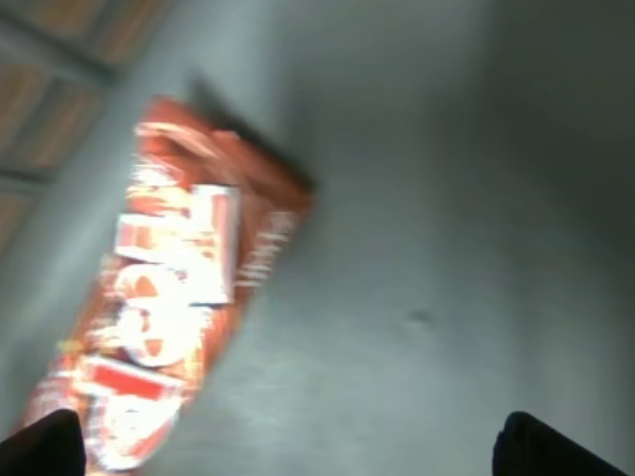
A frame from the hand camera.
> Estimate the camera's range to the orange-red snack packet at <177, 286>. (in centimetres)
14.4
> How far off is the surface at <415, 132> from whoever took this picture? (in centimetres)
15.9
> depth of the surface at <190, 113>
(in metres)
0.159
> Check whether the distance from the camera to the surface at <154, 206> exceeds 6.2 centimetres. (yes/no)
yes
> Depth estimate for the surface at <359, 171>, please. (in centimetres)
16.1
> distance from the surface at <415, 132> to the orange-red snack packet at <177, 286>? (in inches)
3.2
